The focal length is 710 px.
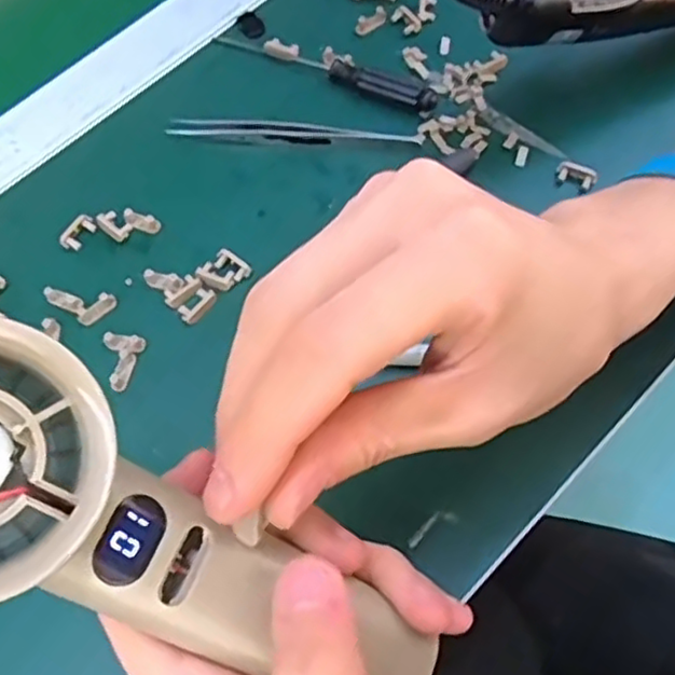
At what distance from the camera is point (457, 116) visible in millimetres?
373

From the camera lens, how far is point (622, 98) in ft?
1.265

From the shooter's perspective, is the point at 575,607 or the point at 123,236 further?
the point at 575,607

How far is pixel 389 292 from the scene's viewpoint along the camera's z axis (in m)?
0.150

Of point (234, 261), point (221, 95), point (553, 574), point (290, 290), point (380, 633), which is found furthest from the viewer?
point (553, 574)

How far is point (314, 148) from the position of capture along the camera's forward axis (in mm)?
367

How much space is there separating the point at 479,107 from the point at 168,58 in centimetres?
17.5

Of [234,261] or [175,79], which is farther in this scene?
[175,79]

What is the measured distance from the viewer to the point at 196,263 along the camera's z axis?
1.137 ft

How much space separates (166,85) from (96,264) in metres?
0.114

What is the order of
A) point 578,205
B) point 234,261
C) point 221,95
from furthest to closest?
point 221,95, point 234,261, point 578,205

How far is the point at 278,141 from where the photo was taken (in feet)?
1.210

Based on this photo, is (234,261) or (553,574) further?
(553,574)

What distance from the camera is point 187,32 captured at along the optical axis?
410 mm

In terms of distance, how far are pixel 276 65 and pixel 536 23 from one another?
0.486ft

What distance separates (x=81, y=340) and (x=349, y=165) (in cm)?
15.7

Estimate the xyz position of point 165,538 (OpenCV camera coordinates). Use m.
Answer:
(-0.041, 0.048, 0.172)

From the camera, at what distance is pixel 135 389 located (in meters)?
0.327

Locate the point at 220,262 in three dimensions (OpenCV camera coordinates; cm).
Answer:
(-5.7, -3.6, 34.5)

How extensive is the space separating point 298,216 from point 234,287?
5.0 cm

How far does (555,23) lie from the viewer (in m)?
0.310

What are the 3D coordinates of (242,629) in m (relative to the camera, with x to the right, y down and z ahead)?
(-0.024, 0.073, 0.179)

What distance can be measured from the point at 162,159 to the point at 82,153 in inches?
1.74
